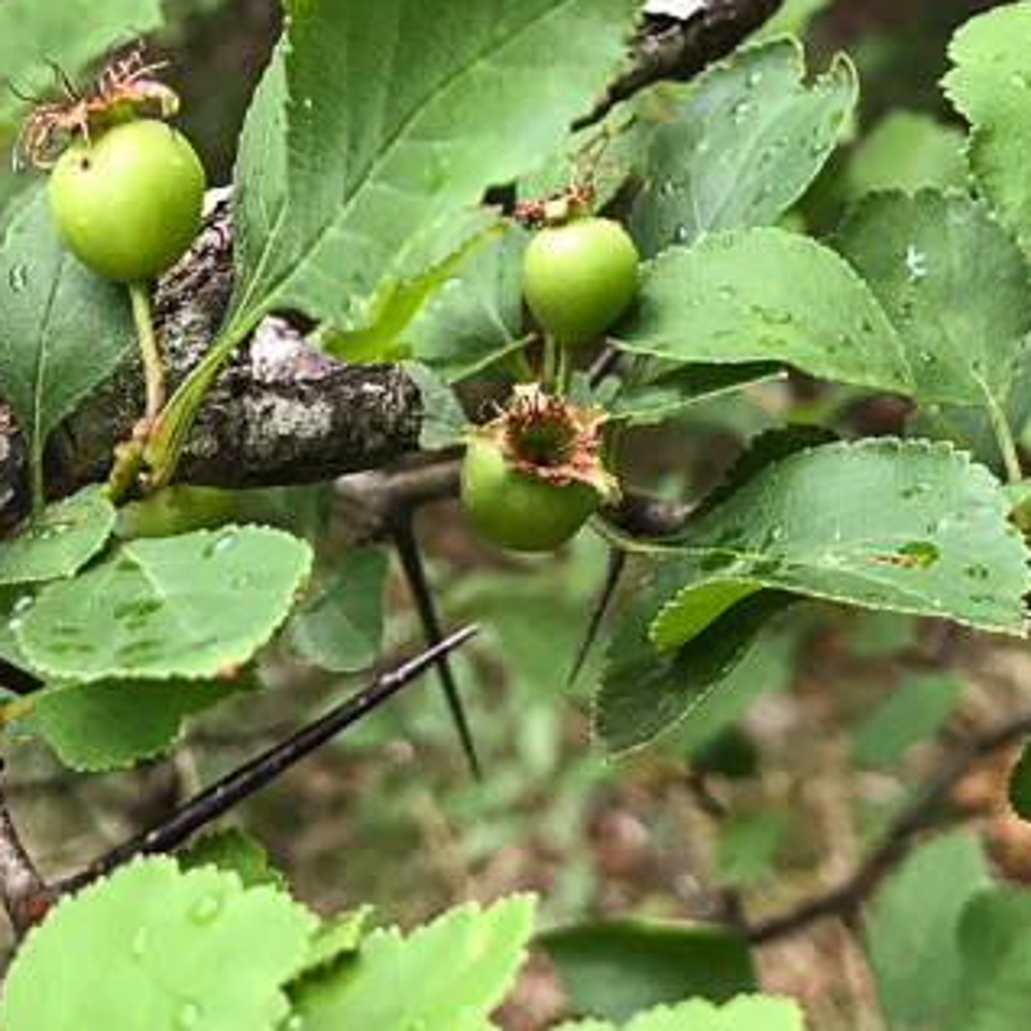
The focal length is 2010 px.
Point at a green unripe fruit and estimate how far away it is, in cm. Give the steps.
Position in the image: (128, 199)
Edges: (92, 267), (166, 124)
Span in pixels = √((166 - 92)² + (267 - 124)²) = 161 px
True span ≈ 1.3 cm
Depth = focal length · true span / span in pixels = 2010 · 1.3 / 161 = 16.2 cm
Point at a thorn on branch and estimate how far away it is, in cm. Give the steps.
Position in the image: (260, 770)
Edges: (53, 896), (481, 627)
Span in pixels = √((481 - 53)² + (896 - 627)²) = 506 px
True span ≈ 3.9 cm
Depth = focal length · true span / span in pixels = 2010 · 3.9 / 506 = 15.5 cm
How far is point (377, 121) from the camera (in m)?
0.151
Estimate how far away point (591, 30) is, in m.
0.145
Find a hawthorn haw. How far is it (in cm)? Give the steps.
Position in the image: (536, 471)
Edges: (500, 546), (568, 403)
Span in pixels = √((568 - 500)² + (546 - 403)²) = 158 px
True span ≈ 1.4 cm
Depth = focal length · true span / span in pixels = 2010 · 1.4 / 158 = 17.8 cm
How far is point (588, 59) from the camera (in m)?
0.145
